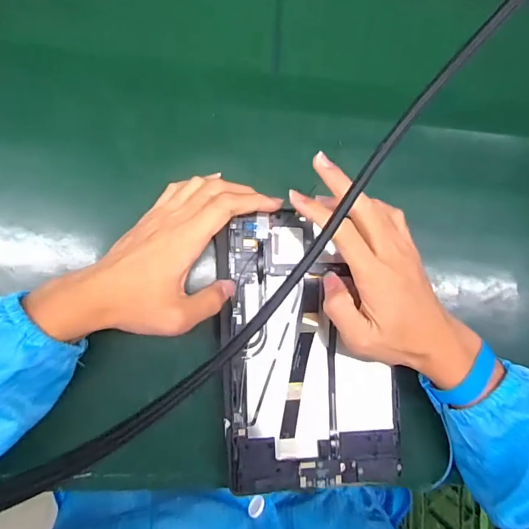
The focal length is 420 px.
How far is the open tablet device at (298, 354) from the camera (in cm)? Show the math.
Edges: (289, 209), (314, 487)
True size ~ 24.5 cm
Size in pixels = sqrt((314 - 289)**2 + (487 - 209)**2) = 279 px
Distance = focal length * true size / size in pixels = 420 * 24.5 / 279 = 36.9 cm
